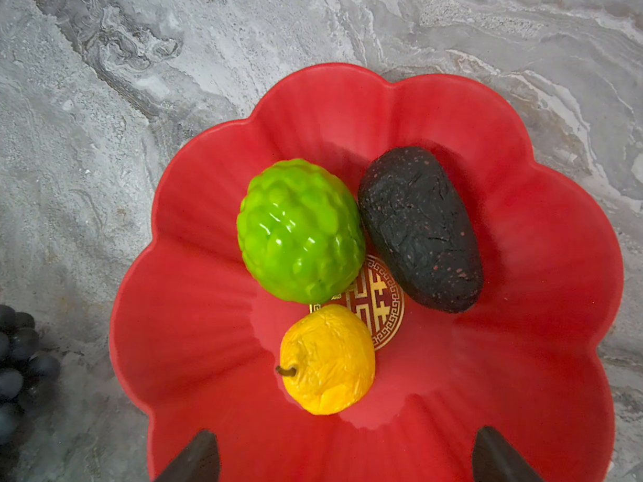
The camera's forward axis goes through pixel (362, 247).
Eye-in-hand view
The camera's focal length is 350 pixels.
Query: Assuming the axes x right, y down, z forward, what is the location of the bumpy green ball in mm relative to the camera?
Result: (-21, -7, 168)
